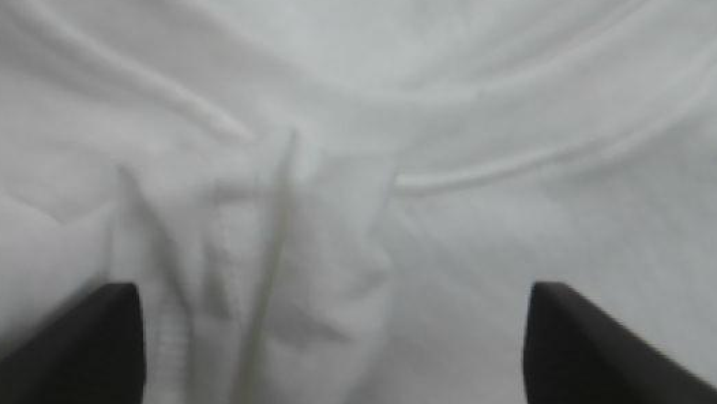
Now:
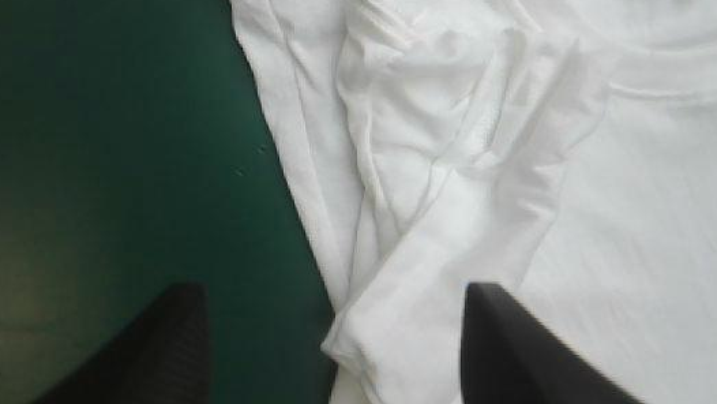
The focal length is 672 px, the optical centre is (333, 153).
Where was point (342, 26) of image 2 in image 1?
out of view
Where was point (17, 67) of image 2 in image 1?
out of view
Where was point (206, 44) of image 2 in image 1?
out of view
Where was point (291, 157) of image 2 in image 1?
out of view
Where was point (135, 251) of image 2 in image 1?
out of view
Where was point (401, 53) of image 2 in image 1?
out of view
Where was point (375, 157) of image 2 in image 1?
out of view
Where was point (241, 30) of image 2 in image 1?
out of view
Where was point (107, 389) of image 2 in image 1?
on the gripper
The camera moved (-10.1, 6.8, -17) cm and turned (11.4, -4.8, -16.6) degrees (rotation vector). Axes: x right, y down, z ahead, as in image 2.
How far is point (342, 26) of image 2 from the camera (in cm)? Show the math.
Same point in image 1: out of view, so can't triangulate
Estimated depth ≈ 29.4 cm
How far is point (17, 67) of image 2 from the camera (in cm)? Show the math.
Same point in image 1: out of view, so can't triangulate
Estimated depth ≈ 28.9 cm
